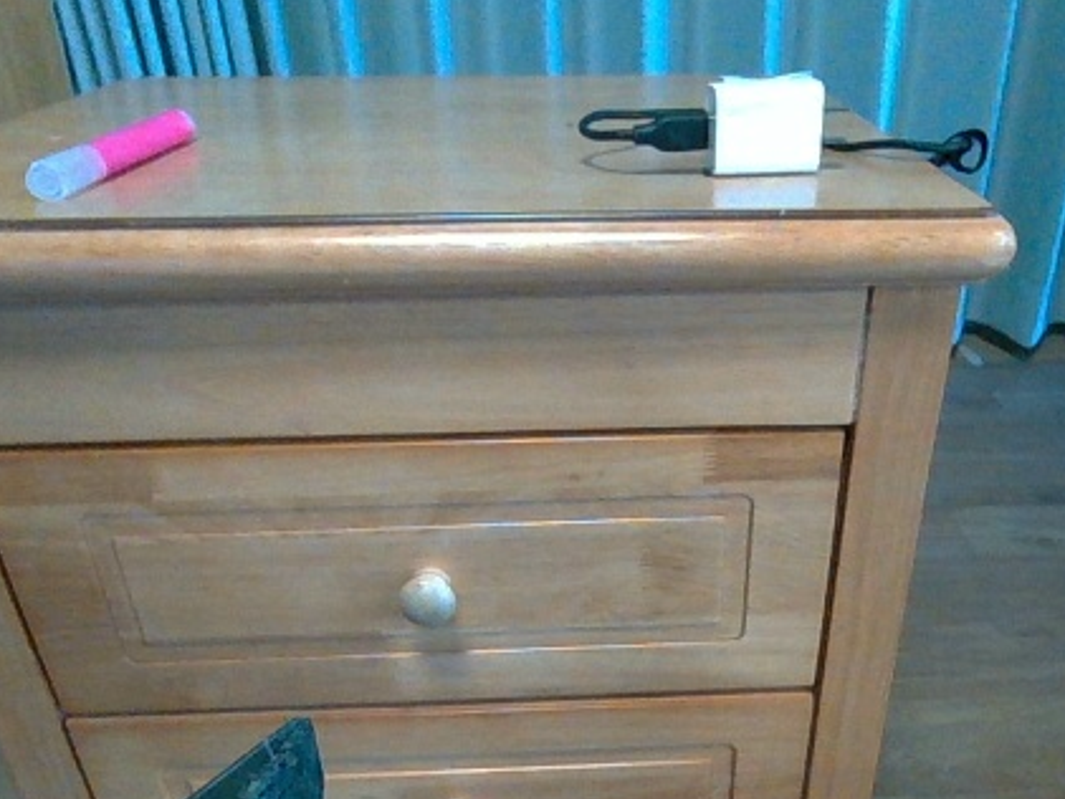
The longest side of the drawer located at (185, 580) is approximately 37.1 cm.
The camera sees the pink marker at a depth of 38.4 cm.
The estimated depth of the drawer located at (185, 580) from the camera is 45.3 cm.
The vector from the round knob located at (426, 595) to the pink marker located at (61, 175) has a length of 21.9 cm.
